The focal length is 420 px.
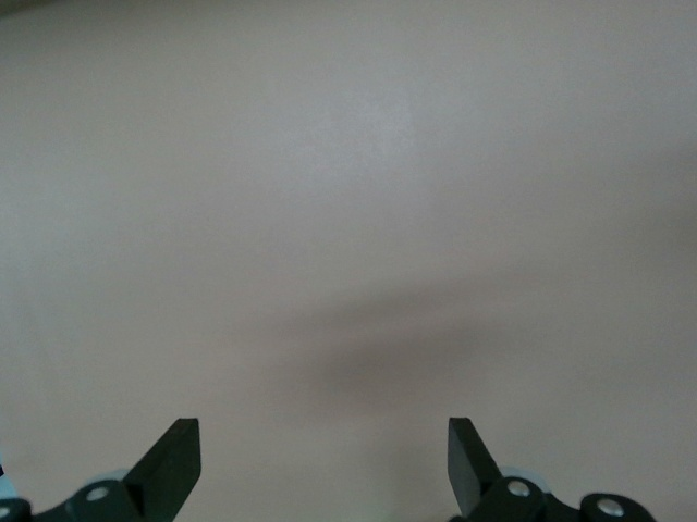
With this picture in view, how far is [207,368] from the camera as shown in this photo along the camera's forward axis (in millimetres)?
659

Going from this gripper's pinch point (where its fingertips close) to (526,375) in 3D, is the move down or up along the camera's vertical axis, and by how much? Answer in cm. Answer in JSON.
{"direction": "down", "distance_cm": 10.1}

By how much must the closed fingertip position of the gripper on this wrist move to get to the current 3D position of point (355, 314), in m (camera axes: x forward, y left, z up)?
(0.462, -0.016, -0.011)

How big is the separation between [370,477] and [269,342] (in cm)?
27.3

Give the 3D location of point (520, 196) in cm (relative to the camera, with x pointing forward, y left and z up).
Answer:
(58.2, -23.3, 9.6)

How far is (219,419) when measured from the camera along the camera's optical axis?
0.672 m

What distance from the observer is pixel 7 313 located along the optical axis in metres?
0.667

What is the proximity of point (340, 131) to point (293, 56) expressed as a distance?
0.118 metres

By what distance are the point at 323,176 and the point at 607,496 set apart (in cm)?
53.8

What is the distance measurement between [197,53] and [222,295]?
34.4cm

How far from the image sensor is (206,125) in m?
0.596

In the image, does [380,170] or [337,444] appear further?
[337,444]

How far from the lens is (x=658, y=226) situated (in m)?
0.575

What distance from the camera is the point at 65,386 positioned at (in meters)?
0.681

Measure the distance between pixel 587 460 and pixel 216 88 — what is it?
0.776 metres

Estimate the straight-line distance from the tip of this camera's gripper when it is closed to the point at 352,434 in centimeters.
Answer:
53.5

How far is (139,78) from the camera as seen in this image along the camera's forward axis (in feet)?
1.940

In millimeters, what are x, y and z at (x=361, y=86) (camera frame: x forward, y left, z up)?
(572, -12, 244)

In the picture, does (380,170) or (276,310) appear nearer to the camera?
(380,170)

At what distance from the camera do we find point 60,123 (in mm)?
610

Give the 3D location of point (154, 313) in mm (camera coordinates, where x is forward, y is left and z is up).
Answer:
(650, 306, -74)

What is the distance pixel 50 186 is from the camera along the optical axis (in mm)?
627

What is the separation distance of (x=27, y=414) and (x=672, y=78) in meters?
1.084

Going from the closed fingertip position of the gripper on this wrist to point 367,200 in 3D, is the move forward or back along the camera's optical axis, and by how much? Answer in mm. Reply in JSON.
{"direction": "forward", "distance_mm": 433}
